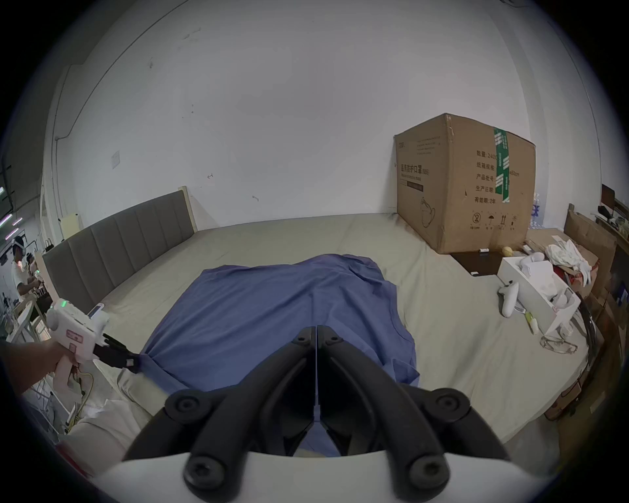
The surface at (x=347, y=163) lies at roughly 1030 millimeters from the camera.
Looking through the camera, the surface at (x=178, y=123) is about 954 millimeters away.
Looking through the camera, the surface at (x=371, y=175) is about 1044 millimeters away.
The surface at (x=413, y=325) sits 332 millimeters from the camera.
